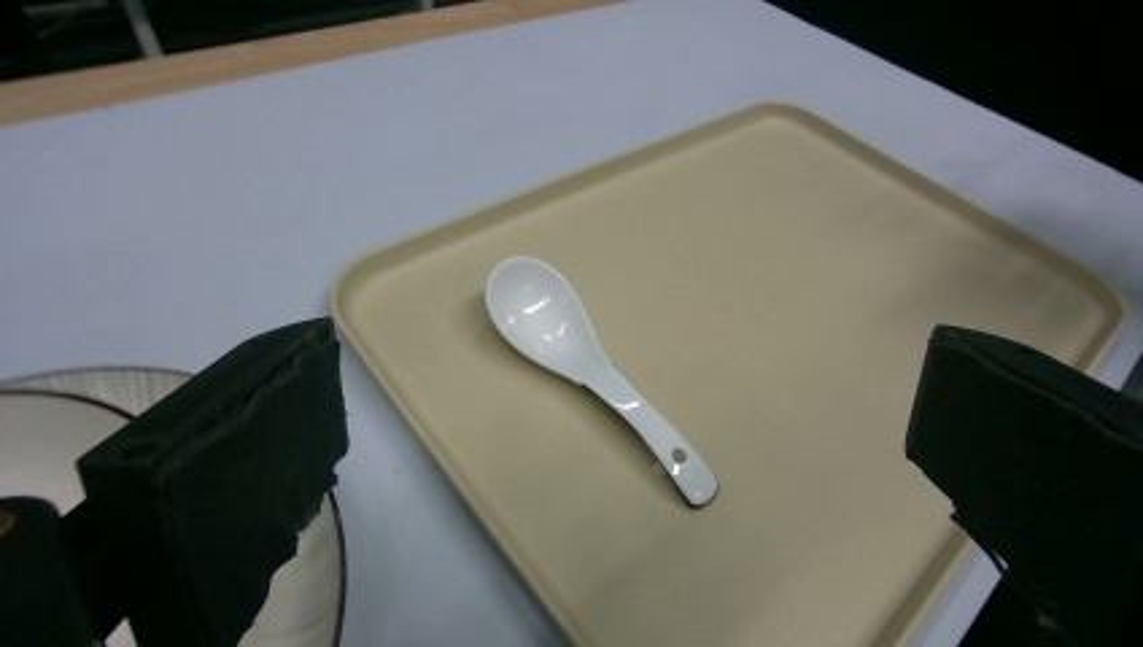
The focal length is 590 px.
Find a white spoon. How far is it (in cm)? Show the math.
Pixel: (537, 311)
Edge pixels: (496, 269), (715, 488)
Size in the image = sqrt((715 - 496)^2 + (488 - 269)^2) = 310 px
Real size ≈ 13.5 cm
Depth = focal length * real size / size in the image = 590 * 13.5 / 310 = 25.7 cm
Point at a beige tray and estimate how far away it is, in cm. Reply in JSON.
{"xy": [766, 260], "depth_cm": 33.8}
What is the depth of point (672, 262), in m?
0.33
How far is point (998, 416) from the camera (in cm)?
7.2
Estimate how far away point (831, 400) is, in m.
0.28
